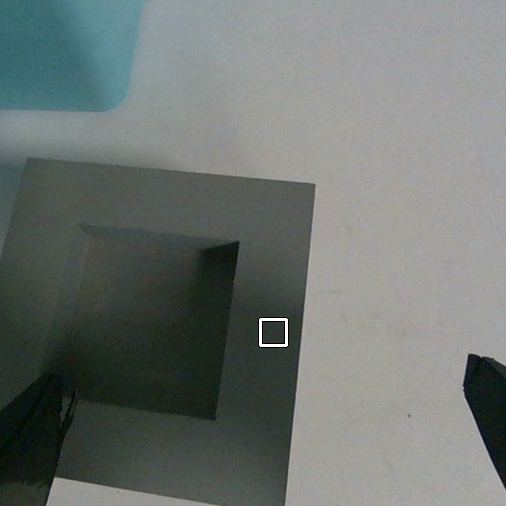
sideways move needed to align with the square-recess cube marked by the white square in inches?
Right 0.4 in
